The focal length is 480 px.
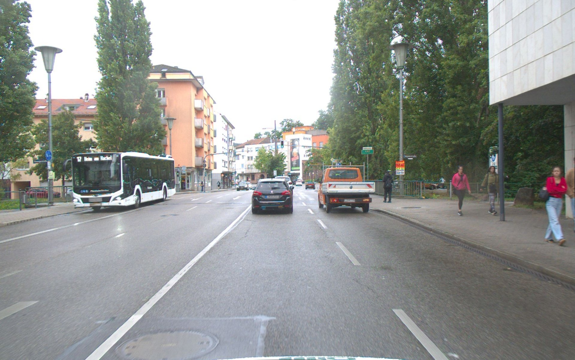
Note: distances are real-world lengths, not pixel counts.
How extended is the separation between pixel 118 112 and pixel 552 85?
56.1 meters

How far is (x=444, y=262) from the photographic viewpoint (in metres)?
8.89

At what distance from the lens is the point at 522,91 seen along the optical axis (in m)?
13.5

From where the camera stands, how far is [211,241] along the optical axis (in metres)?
11.7

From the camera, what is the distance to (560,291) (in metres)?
6.62

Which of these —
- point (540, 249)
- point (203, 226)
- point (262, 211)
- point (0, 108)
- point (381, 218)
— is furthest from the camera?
point (0, 108)

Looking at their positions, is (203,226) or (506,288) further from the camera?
(203,226)

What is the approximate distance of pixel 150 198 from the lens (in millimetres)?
29151

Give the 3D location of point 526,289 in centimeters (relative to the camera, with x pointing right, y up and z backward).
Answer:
(328, -149, -677)

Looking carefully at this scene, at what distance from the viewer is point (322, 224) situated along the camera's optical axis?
609 inches

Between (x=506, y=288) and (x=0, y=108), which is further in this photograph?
(x=0, y=108)

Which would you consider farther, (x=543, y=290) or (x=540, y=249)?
(x=540, y=249)

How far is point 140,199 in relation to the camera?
2707 cm

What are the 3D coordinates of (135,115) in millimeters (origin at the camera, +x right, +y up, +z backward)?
(-19752, 7405, -60940)

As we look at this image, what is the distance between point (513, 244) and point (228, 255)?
19.6 ft

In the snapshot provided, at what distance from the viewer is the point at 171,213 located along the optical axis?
21928 millimetres

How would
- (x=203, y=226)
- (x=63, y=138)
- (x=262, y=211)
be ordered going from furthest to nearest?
(x=63, y=138), (x=262, y=211), (x=203, y=226)

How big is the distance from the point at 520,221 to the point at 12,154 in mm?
30415

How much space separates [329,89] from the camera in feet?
207

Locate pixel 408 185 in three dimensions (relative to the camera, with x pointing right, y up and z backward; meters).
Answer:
(7.73, -0.56, -32.22)

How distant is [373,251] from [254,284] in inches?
144

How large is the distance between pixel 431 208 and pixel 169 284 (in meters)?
14.6

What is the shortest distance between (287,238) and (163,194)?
21924 mm
